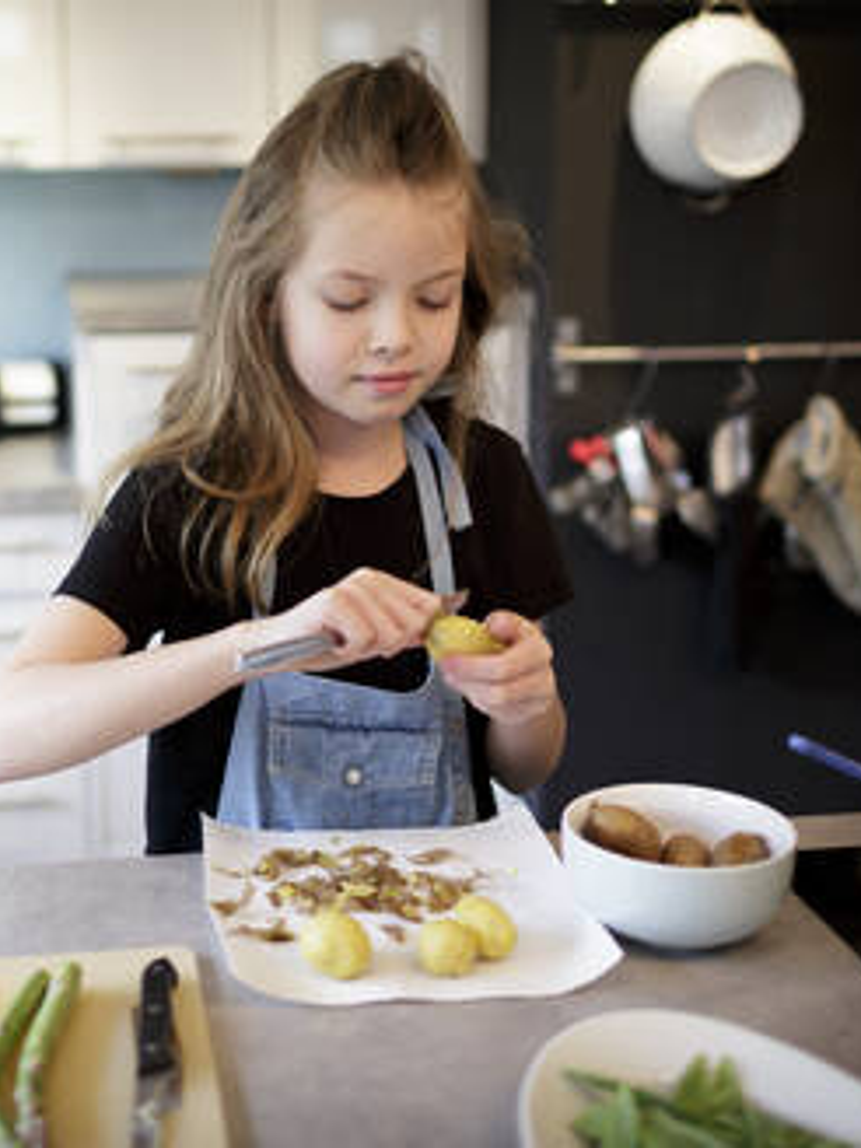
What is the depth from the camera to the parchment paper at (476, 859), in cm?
102.1
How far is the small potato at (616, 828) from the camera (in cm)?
103.2
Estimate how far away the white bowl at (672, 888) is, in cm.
98.2
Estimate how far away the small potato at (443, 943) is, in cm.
95.8
